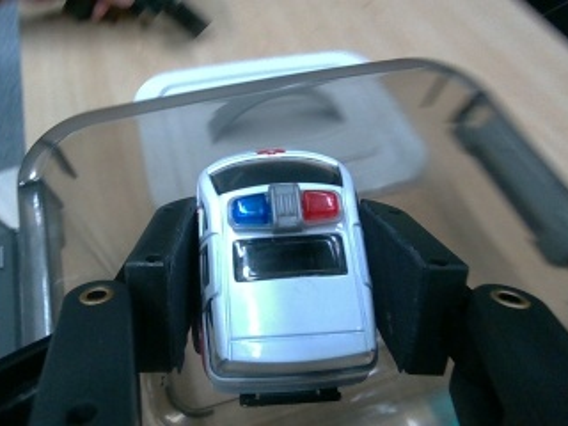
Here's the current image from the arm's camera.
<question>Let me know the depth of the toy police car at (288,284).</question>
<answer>Maybe 8.4 centimetres.</answer>
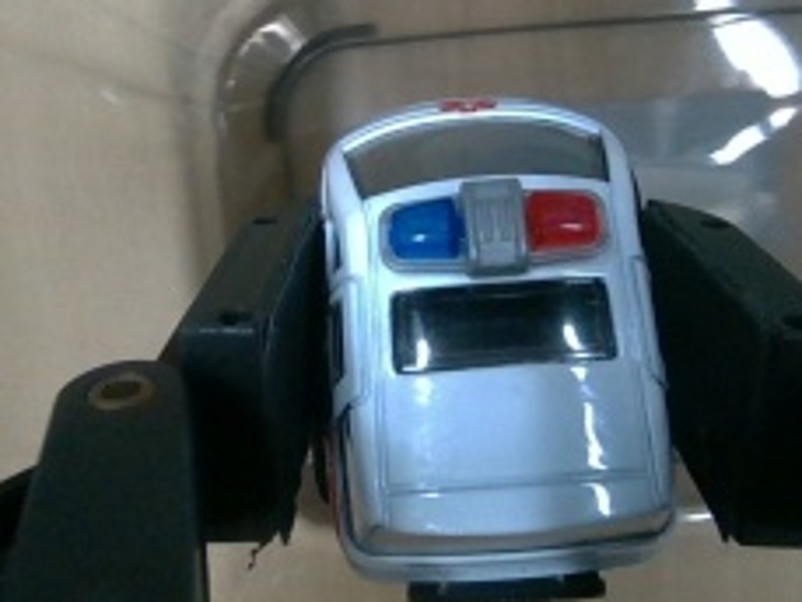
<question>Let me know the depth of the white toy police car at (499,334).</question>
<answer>Maybe 8.5 centimetres.</answer>
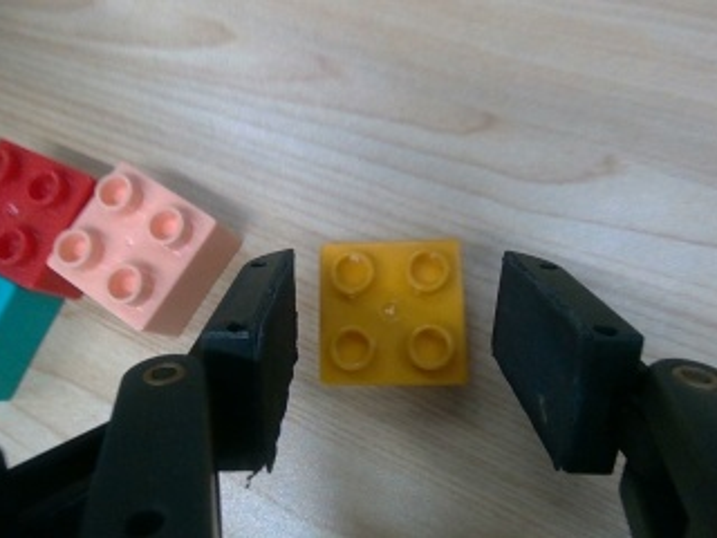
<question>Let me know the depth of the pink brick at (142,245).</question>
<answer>Maybe 11.6 centimetres.</answer>
